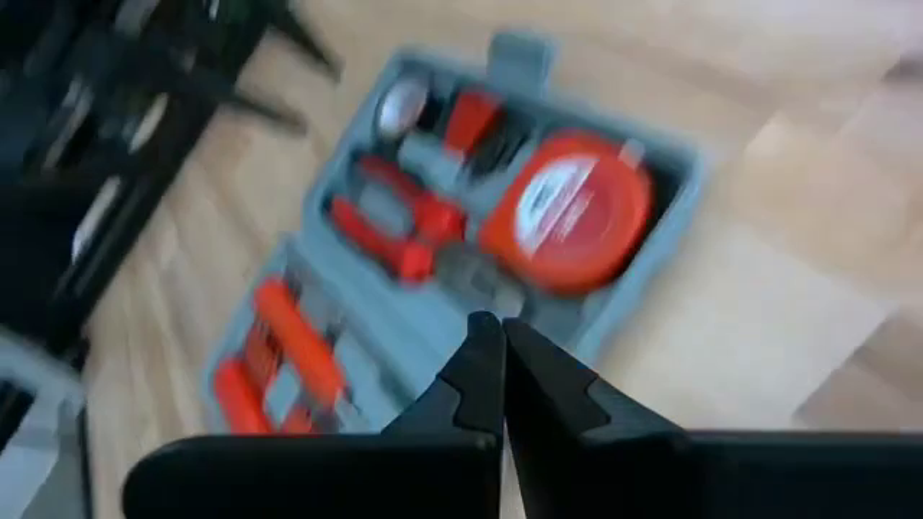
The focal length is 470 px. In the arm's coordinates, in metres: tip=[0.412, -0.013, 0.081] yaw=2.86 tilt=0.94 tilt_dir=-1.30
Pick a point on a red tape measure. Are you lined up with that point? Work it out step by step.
Red tape measure: pixel (561, 209)
Going straight down, the gripper lands at: (630, 385)
Offset right in the picture ≈ -0.007 m
Offset up in the picture ≈ 0.065 m
Picture right, in the arm's axes = (cos(yaw), sin(yaw)) = (cos(2.86), sin(2.86)) = (-0.961, 0.278)
Picture up, in the arm's axes = (-sin(yaw), cos(yaw)) = (-0.278, -0.961)
Move = offset right · picture right + offset up · picture up = -0.007 · (-0.961, 0.278) + 0.065 · (-0.278, -0.961) = (-0.011, -0.064) m
Target = tip + move = (0.412, -0.013) + (-0.011, -0.064) = (0.401, -0.077) m
Distance to move = √((-0.011)² + (-0.064)²) = 0.065 m
Lined up (within 0.02 m)? 0.065 ≥ 0.02, so no
